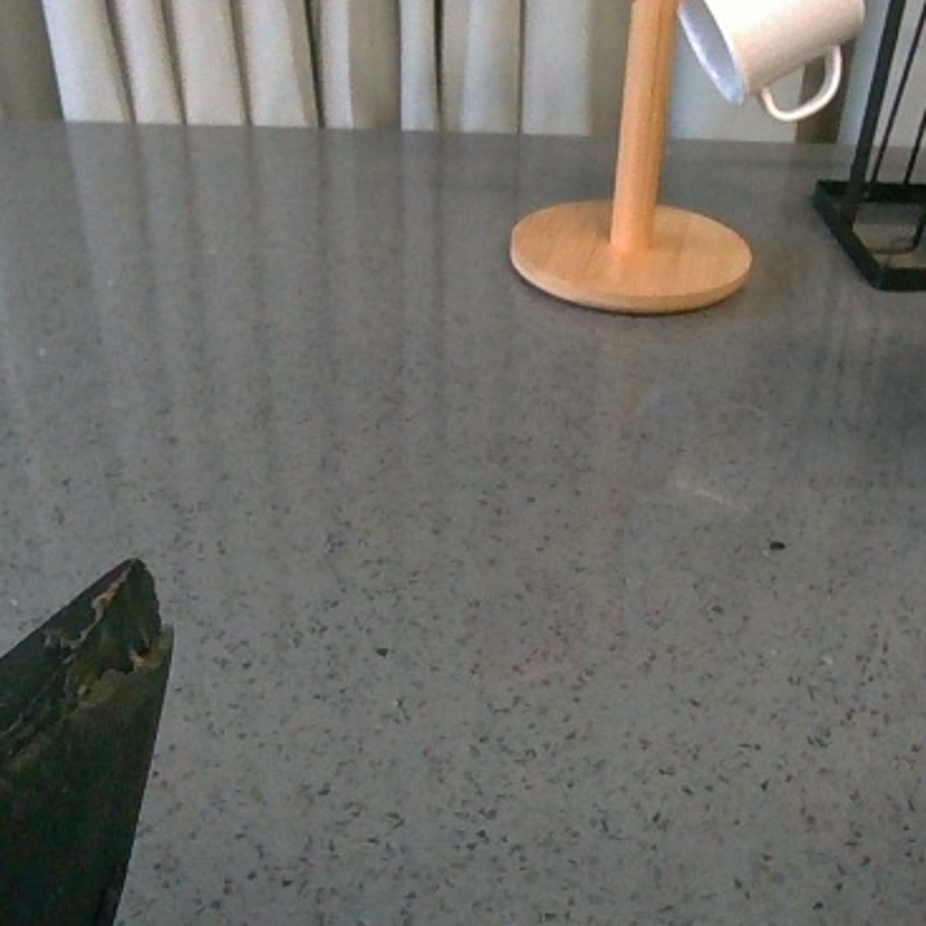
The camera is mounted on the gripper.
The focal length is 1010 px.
**Question:** how far sideways is the wooden mug tree from the tool tip
Measure in inches.
**Answer:** right by 3 in

**Question:** For alignment with the cup at x=773, y=6, would you move the gripper left or right?
**Answer:** right

**Question:** Estimate how much forward motion is left before the fingertips draw level with the cup at x=773, y=6. Measure in inches.
**Answer:** 16 in

